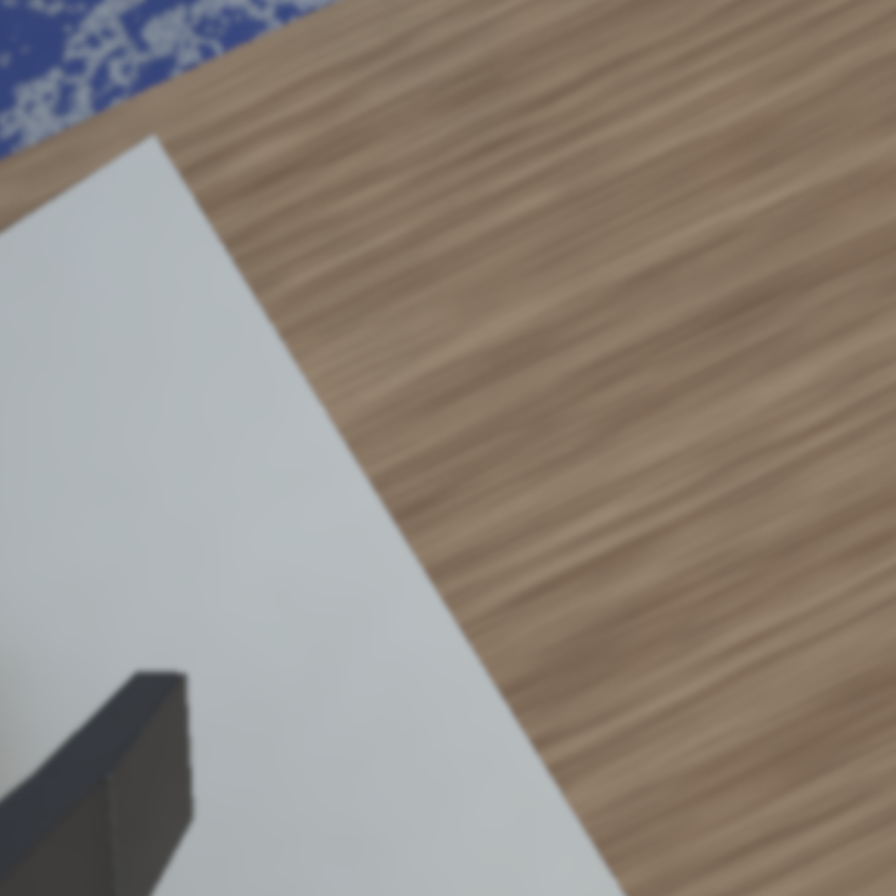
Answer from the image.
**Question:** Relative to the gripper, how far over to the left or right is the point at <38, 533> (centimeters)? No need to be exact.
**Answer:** Left 16 cm.

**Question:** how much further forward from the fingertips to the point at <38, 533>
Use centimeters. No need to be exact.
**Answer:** 16 cm.

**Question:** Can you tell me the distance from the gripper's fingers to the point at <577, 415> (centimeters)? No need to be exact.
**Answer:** 16 cm.

